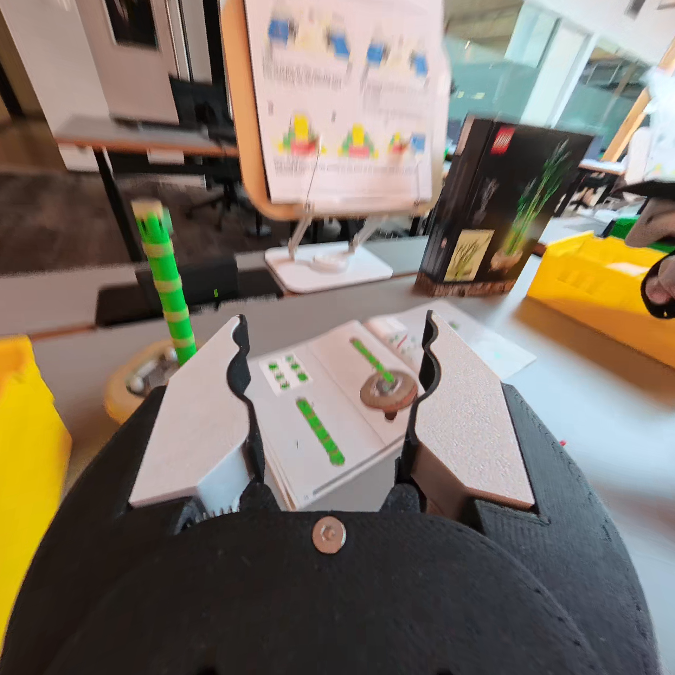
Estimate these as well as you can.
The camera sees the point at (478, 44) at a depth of 405.0 cm.
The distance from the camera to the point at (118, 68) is 287.9 cm.
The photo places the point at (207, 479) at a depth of 6.3 cm.
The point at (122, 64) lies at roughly 286.3 cm from the camera.
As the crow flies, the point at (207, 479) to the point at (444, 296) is 52.6 cm.
